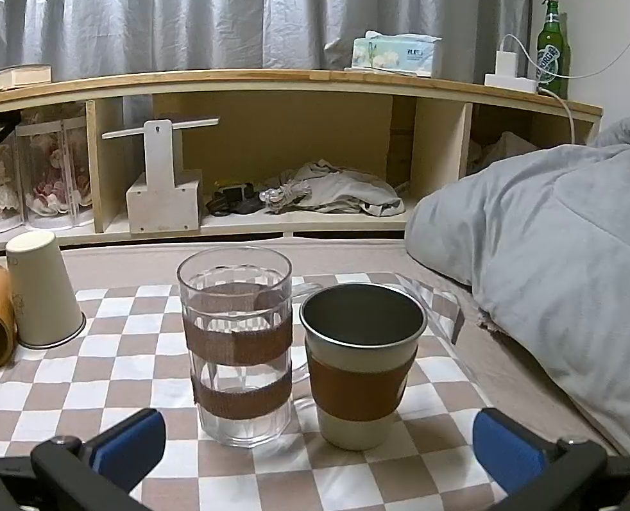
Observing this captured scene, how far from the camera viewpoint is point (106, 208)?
0.84 meters

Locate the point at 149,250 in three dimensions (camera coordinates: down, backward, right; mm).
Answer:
(-12, -787, -284)

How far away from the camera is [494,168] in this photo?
0.76 meters

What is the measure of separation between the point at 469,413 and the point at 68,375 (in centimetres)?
36.0

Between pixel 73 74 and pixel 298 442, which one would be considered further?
pixel 73 74

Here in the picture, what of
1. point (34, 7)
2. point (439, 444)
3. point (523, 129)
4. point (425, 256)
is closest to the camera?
point (439, 444)

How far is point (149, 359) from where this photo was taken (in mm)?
425

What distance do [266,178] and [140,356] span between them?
2.384 feet

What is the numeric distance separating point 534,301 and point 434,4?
0.87 meters

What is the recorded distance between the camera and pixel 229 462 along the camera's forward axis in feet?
1.03

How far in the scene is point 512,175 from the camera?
2.252ft

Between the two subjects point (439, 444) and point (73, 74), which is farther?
point (73, 74)

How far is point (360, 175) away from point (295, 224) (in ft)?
0.65

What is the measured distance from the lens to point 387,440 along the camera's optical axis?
339 millimetres

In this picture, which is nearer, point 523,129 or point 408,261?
point 408,261

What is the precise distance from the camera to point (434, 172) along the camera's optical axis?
40.18 inches

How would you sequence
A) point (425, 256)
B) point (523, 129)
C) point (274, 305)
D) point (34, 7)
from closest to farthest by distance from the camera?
1. point (274, 305)
2. point (425, 256)
3. point (34, 7)
4. point (523, 129)

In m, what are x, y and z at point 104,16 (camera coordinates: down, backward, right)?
(-0.574, -0.954, -0.494)

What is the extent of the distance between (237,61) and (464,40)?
1.860ft

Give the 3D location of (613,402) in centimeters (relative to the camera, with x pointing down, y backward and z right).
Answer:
(14.6, -40.7, 30.9)

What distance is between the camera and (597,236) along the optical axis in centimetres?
50.0

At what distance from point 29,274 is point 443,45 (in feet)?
3.49

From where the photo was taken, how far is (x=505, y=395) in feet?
1.74
